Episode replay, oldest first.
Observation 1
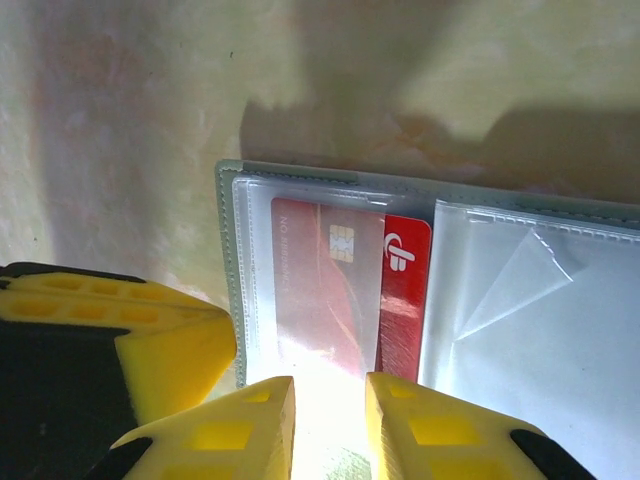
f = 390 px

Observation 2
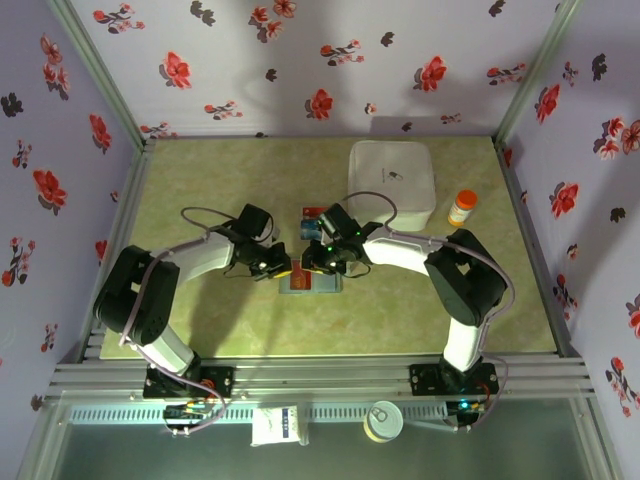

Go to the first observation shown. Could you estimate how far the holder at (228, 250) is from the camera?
About 15.5 cm

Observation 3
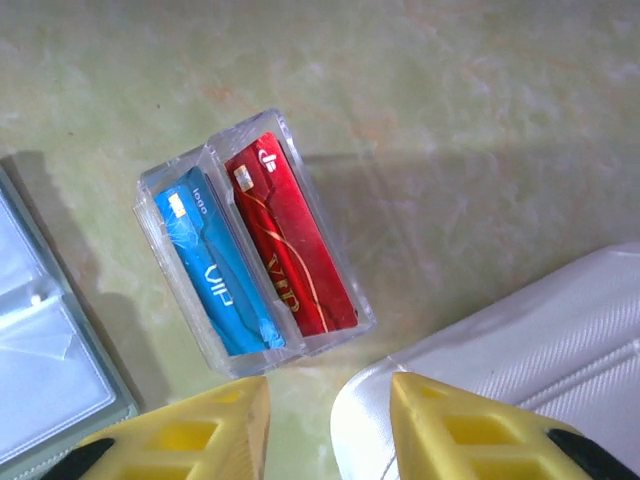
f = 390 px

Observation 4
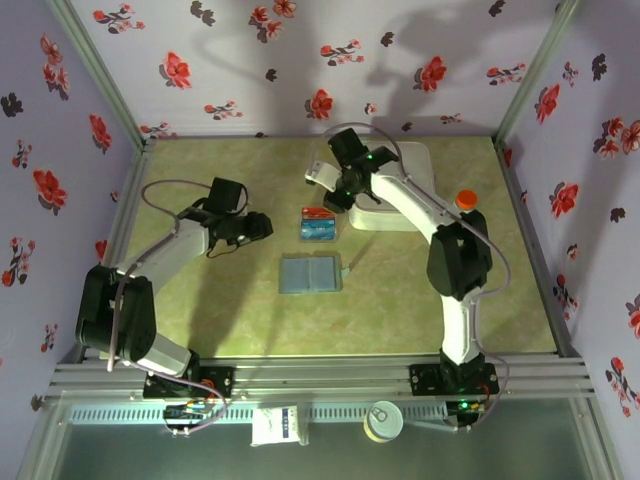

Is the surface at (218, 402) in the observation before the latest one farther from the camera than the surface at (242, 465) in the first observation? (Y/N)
Y

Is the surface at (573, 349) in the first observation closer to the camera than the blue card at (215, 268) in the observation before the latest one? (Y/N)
Y

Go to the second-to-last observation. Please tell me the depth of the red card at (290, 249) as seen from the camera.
About 17.6 cm

